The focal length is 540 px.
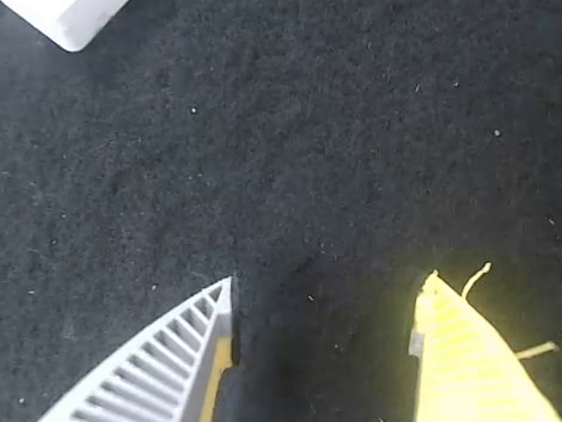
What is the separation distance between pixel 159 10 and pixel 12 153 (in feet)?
0.188

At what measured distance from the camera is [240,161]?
149 mm

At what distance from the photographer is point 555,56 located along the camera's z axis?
152 mm

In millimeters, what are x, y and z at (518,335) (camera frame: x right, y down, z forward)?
(61, 32, 138)

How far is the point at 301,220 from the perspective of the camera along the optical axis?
0.145m

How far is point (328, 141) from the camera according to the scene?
0.489 ft

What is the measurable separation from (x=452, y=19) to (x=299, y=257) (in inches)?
3.17

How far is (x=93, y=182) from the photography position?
0.490 ft

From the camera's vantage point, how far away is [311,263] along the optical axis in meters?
0.143

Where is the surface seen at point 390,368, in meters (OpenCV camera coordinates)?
(0.028, 0.040, 0.138)

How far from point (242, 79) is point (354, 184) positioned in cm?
4.3

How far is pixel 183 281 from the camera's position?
143 mm

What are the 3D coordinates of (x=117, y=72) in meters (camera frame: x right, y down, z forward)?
(-0.046, -0.039, 0.155)

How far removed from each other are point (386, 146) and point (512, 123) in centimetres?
3.5

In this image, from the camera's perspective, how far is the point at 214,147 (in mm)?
150

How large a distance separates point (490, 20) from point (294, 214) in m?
0.079

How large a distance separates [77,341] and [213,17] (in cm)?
9.6

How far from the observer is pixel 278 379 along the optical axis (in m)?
0.138
